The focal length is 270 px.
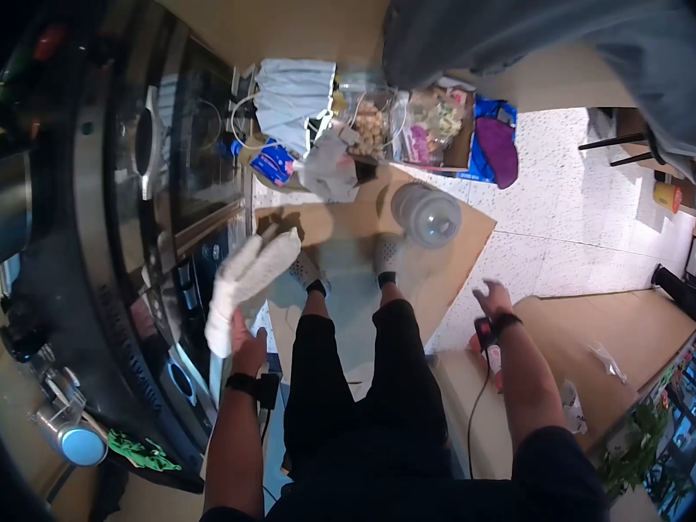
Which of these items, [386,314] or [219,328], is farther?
[386,314]

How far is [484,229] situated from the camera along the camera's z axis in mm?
1113

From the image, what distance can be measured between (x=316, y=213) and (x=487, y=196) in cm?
75.5

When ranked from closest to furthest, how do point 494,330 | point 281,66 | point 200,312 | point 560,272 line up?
point 494,330
point 281,66
point 200,312
point 560,272

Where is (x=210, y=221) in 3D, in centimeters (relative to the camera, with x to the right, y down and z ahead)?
(-36.1, -10.0, 62.7)

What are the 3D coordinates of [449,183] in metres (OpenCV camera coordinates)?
(0.426, -0.329, 1.042)

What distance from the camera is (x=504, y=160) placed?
2.347 ft

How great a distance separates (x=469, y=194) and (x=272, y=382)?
1.038 metres

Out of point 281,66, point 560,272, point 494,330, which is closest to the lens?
point 494,330

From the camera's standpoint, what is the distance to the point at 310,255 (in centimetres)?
113.9

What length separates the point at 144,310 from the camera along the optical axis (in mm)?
533

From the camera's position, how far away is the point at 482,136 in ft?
2.276

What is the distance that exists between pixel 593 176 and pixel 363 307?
4.931 ft

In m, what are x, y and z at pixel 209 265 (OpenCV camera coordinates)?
(-0.501, 0.018, 0.876)

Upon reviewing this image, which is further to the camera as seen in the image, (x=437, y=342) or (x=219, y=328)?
(x=437, y=342)

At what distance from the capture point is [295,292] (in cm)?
117.2

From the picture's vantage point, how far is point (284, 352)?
4.205 feet

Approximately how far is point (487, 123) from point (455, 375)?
45.79 inches

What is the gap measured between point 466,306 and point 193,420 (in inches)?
49.70

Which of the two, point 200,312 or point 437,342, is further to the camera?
point 437,342

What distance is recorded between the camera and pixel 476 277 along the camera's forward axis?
1.193 m

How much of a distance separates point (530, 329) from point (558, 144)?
0.976 m

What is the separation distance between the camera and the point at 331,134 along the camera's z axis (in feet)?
2.400
